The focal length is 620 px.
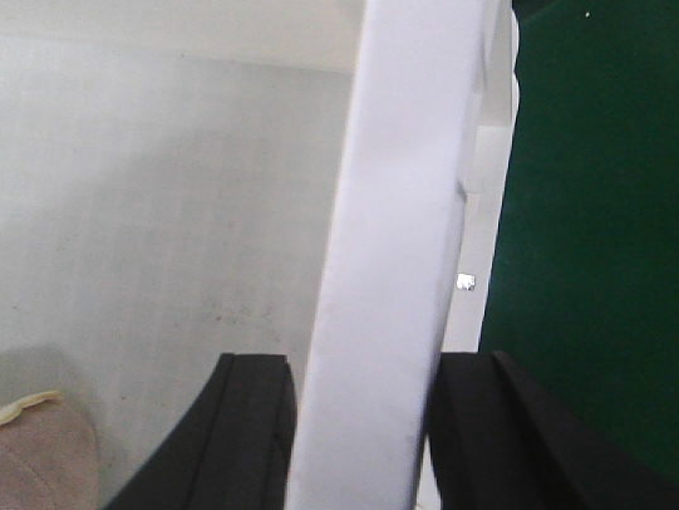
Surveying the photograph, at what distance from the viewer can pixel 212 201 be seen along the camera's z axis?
1.099 ft

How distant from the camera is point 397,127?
0.297ft

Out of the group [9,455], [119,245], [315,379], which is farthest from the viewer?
[119,245]

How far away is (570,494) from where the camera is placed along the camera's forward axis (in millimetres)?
72

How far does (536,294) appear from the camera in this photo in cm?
37.5

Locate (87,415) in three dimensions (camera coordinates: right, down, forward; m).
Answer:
(-0.133, 0.084, 0.339)

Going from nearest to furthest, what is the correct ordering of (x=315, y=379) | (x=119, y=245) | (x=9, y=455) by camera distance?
1. (x=315, y=379)
2. (x=9, y=455)
3. (x=119, y=245)

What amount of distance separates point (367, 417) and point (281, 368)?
0.071 feet

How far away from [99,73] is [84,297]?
4.86 inches

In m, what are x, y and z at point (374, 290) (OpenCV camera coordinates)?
(0.005, 0.005, 0.090)

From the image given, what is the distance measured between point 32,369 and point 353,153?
31.9 cm

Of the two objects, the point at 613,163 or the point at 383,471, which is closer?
the point at 383,471

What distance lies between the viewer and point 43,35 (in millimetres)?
345

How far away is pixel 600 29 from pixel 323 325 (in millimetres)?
385

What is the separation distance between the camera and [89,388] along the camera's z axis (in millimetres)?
342

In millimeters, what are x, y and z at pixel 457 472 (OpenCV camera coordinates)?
(17, 31, 89)

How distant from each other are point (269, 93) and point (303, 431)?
265 mm

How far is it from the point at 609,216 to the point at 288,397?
12.99 inches

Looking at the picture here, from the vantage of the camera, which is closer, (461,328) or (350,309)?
(350,309)

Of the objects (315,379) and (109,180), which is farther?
(109,180)

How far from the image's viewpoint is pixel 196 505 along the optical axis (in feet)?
0.25

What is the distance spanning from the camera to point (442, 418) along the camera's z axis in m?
0.10

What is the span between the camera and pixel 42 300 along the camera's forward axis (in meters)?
0.35
